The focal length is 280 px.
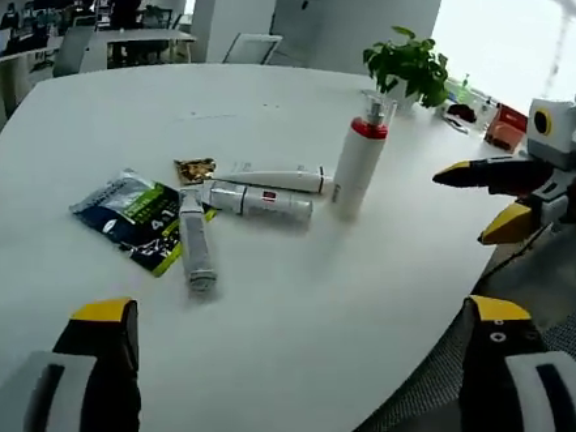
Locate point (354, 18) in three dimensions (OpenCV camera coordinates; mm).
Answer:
(725, -2151, 2417)

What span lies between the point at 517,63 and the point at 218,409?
2.716 m

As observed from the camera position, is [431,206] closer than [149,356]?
No

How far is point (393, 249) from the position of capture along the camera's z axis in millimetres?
341

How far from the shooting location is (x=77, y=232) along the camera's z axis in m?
0.253

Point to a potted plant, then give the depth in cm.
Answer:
(406, 67), 84.4 cm

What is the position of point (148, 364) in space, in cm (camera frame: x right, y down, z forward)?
(-11.1, 12.3, 17.8)

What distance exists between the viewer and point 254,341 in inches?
8.65

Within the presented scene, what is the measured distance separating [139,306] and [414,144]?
731mm

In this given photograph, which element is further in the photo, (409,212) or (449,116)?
(449,116)

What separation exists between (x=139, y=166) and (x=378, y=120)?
1.128ft

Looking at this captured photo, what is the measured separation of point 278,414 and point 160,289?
0.152 meters

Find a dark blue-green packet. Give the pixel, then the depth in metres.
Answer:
[131,213], 0.294 metres

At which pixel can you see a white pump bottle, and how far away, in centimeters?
[359,163], 32.1 centimeters

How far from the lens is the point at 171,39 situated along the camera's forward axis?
1917mm

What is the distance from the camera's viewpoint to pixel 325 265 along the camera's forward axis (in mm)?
303

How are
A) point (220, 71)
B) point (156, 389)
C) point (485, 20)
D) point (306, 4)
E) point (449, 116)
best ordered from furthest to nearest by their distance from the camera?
1. point (306, 4)
2. point (485, 20)
3. point (449, 116)
4. point (220, 71)
5. point (156, 389)

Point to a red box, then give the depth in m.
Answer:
[506,128], 0.935 m

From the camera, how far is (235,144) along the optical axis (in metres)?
0.482

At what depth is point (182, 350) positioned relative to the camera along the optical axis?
19.8cm

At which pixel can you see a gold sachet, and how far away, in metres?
[195, 169], 0.393 metres

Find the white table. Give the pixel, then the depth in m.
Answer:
[98,114], 0.483 m

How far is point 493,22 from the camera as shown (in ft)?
4.720
